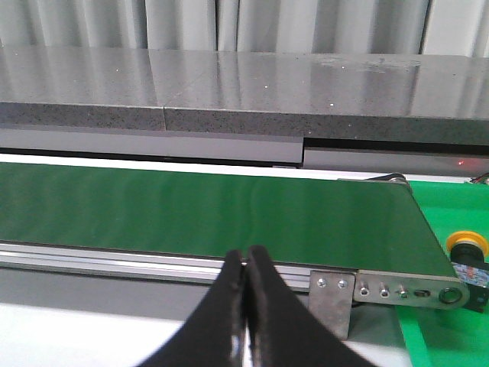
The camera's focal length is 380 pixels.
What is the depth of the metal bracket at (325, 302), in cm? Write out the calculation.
Real span ≈ 3.3 cm
Edges: (308, 301), (351, 306)
Span in the image = √((351 - 308)² + (306 - 301)²) = 43 px
Depth = focal length · real span / span in the image = 380 · 3.3 / 43 = 29.2 cm
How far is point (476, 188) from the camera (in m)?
0.479
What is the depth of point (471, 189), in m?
0.479
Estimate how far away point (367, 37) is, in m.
1.039
